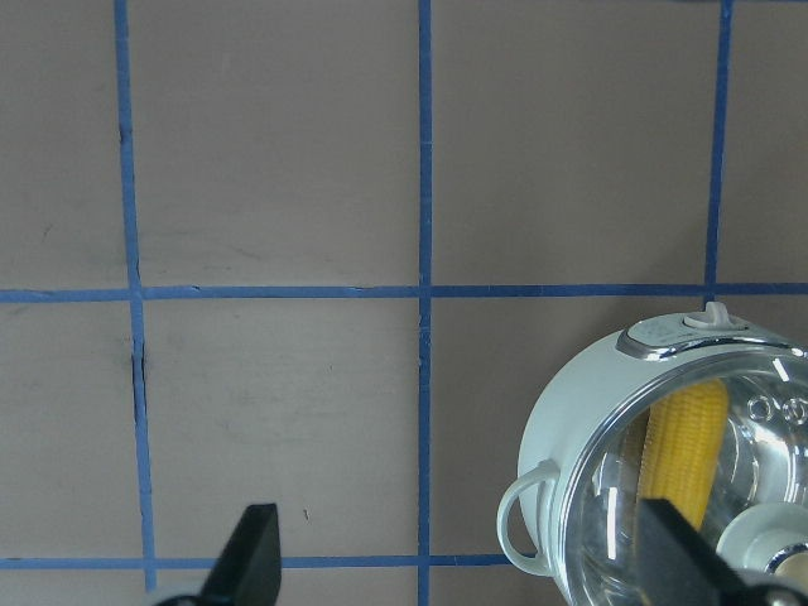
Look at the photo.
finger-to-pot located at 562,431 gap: 259 mm
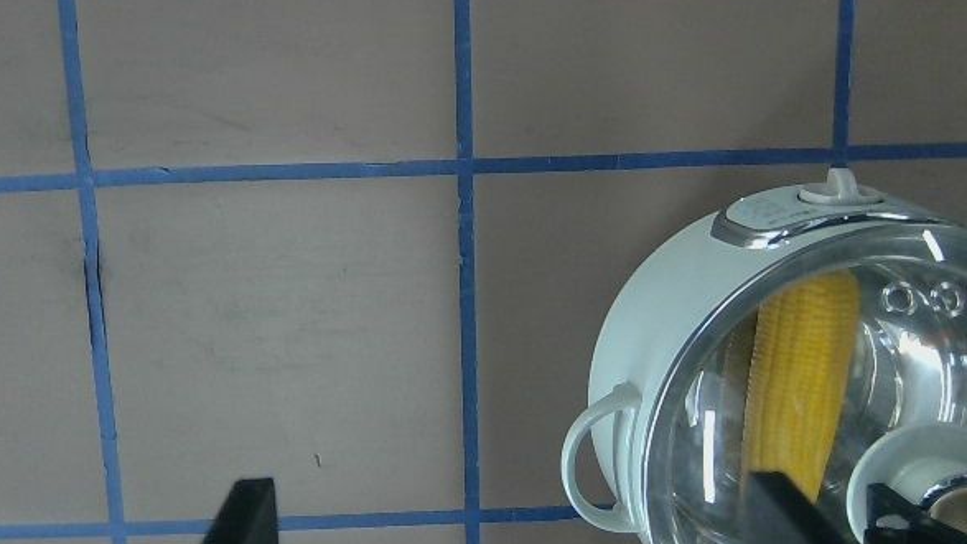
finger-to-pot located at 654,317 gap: 266 mm
